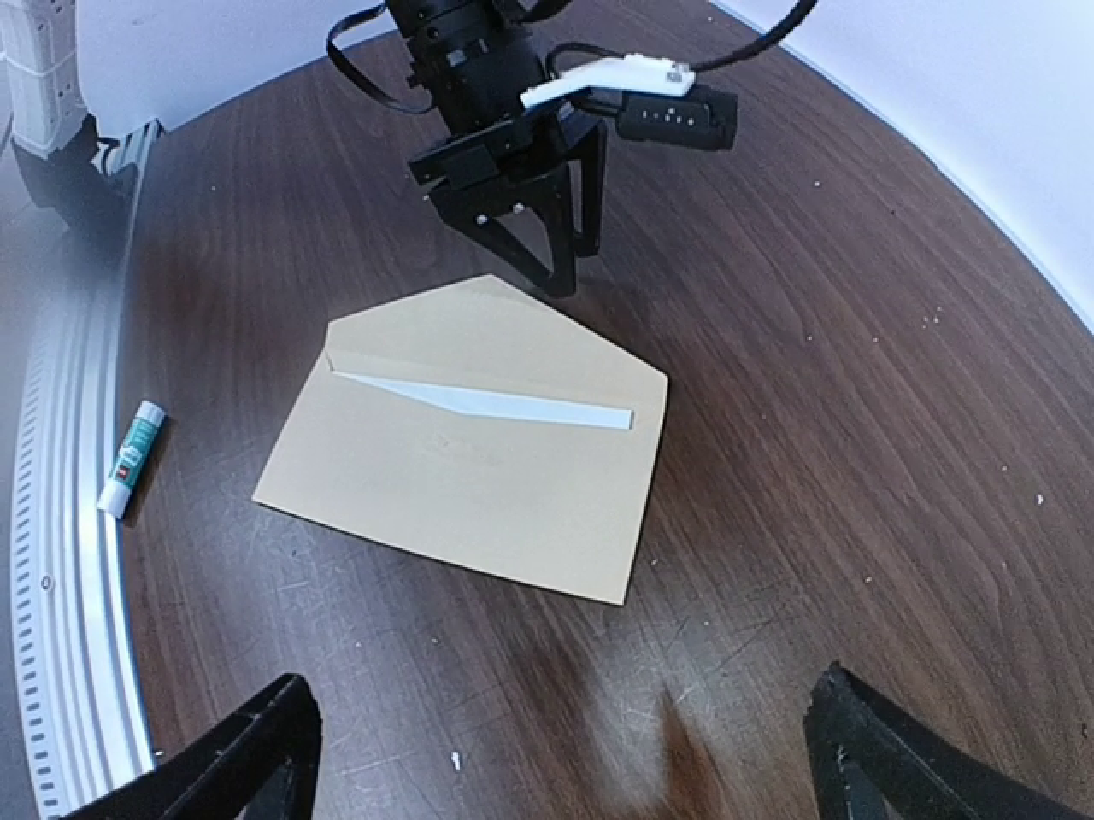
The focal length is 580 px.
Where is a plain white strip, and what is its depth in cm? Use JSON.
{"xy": [457, 400], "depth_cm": 33.0}
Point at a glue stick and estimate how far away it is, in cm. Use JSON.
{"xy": [139, 443], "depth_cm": 32.4}
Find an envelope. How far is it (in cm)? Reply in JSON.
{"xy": [469, 431], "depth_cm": 31.9}
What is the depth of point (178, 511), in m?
0.312
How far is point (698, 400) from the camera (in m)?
0.318
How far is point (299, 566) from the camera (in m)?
0.290
